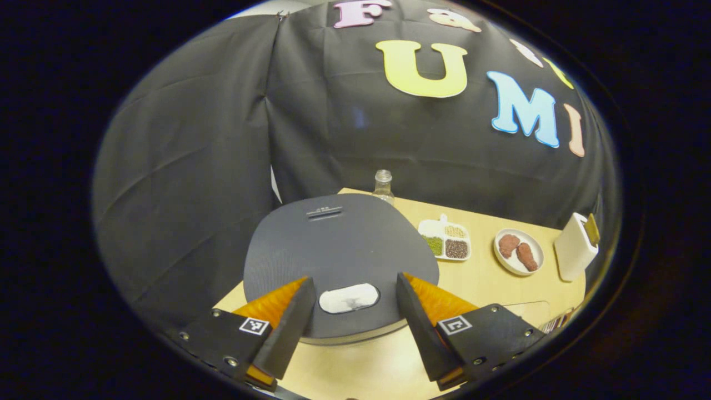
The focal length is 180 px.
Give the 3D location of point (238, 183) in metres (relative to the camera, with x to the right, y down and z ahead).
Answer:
(-0.518, -0.107, 0.652)

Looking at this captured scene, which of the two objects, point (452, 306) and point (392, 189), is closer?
point (452, 306)

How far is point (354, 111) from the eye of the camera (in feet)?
1.999

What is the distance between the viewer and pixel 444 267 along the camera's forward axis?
1.309ft

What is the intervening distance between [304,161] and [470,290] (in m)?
0.837

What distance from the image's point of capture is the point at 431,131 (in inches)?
22.19

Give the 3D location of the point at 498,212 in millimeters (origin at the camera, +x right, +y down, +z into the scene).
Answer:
(639, 38, 610)

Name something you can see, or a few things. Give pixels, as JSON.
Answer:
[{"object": "rice cooker", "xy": [339, 244]}]

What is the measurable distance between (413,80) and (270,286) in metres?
0.754

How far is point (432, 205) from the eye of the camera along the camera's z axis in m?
0.673

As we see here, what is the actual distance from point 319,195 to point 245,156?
41.9 centimetres

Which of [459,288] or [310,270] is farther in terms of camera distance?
[459,288]

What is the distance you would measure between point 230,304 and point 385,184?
0.525 metres

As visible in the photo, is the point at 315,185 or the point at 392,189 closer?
the point at 392,189

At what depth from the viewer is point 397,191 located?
2.445 ft

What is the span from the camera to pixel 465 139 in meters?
0.531

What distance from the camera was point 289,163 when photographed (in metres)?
0.784

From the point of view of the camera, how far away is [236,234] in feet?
2.258
